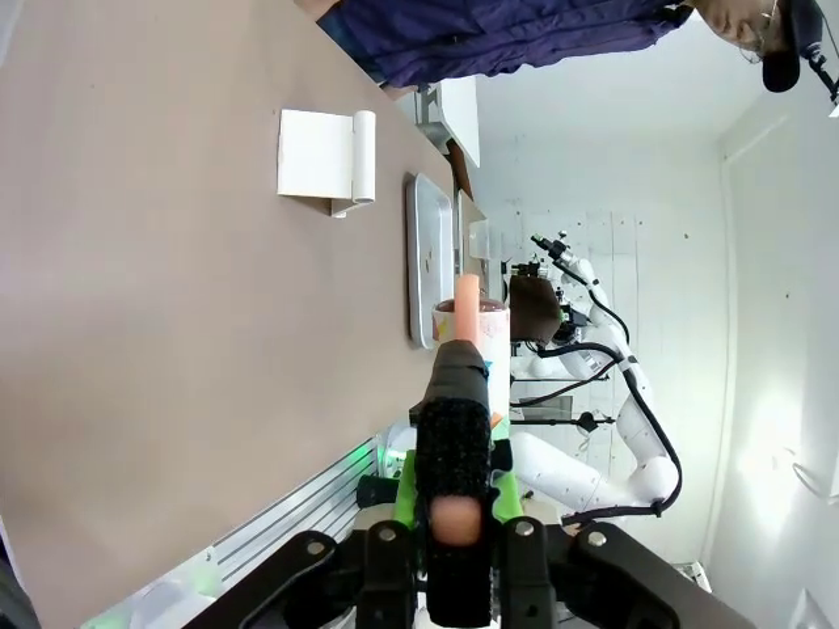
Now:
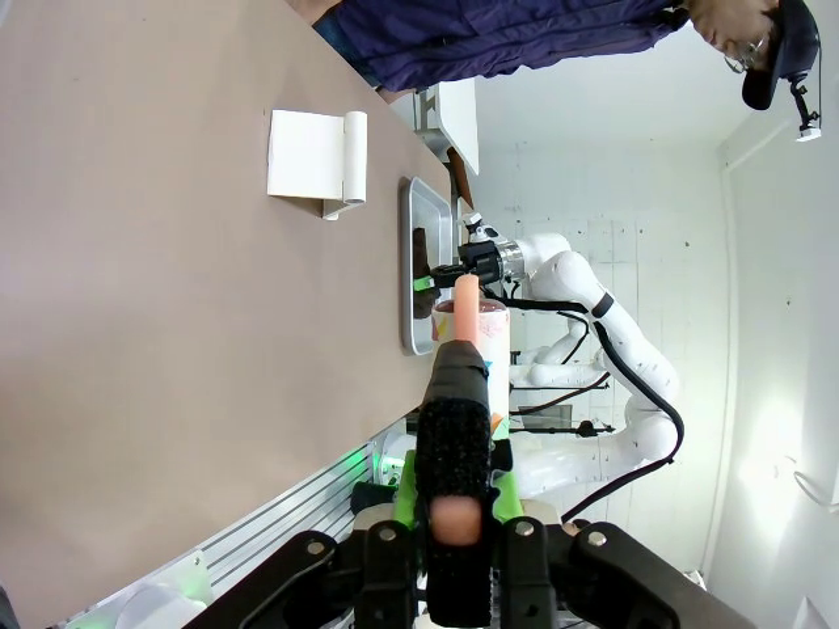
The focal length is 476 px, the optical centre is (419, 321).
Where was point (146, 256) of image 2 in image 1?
[162, 258]
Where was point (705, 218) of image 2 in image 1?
[705, 211]
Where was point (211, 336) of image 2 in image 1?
[226, 335]
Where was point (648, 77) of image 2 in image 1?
[648, 71]
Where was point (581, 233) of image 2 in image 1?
[580, 225]
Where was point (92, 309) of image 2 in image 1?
[111, 313]
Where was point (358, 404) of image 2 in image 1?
[366, 399]
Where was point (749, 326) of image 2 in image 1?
[748, 319]
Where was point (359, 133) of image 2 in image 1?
[368, 132]
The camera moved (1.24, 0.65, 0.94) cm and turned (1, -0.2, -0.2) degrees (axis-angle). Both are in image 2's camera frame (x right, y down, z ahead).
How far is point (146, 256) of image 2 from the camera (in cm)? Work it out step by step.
In image 1: (162, 258)
Lens distortion: too large to triangulate
Estimated depth ≈ 33.0 cm
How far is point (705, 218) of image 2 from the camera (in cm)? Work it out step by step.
In image 1: (705, 211)
Lens distortion: too large to triangulate
Estimated depth ≈ 332.0 cm
